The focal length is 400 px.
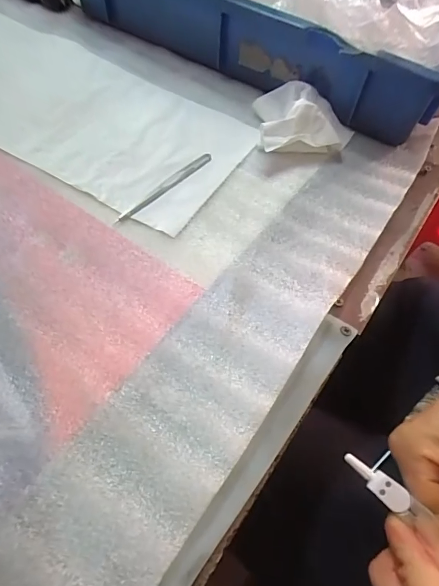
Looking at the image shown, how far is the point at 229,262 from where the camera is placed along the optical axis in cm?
28.8

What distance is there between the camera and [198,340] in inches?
9.89

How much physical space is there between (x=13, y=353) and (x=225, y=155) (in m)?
0.235

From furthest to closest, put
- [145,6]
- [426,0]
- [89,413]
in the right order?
[145,6] → [426,0] → [89,413]

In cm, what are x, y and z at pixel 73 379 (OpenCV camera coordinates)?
(-8.7, 5.1, 23.9)

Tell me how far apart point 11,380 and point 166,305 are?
103 mm

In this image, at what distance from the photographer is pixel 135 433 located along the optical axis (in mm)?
219

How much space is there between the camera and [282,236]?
12.12 inches

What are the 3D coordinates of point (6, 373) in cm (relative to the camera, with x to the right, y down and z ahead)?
(-12.8, 4.8, 24.0)

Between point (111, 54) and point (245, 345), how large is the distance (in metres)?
0.372

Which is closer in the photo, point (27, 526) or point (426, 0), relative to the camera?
point (27, 526)

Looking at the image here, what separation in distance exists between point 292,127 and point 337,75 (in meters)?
0.065

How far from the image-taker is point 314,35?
340 mm

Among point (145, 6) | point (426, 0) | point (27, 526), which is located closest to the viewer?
point (27, 526)

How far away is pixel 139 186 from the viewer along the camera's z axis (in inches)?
13.09

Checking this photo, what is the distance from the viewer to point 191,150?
14.02 inches

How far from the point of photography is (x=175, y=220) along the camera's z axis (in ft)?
1.026

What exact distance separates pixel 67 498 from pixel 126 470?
3.1 centimetres

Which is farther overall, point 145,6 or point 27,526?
point 145,6

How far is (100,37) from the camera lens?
18.08 inches

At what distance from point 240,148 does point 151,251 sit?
13.9 centimetres

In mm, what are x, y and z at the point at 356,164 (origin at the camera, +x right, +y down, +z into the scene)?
(124, -116, 361)

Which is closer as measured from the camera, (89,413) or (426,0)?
(89,413)
